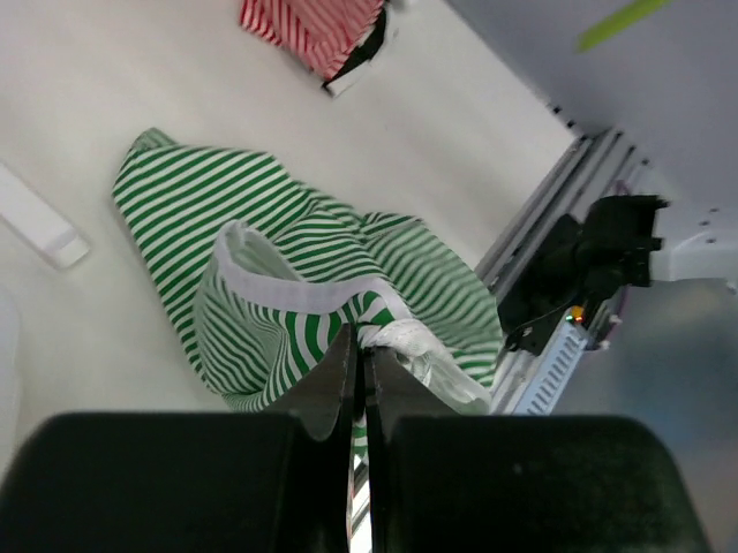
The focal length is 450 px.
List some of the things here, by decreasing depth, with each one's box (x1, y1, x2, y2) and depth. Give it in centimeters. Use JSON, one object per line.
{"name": "white power strip", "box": [0, 162, 90, 268], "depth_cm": 35.1}
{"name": "white power strip", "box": [0, 288, 21, 476], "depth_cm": 25.7}

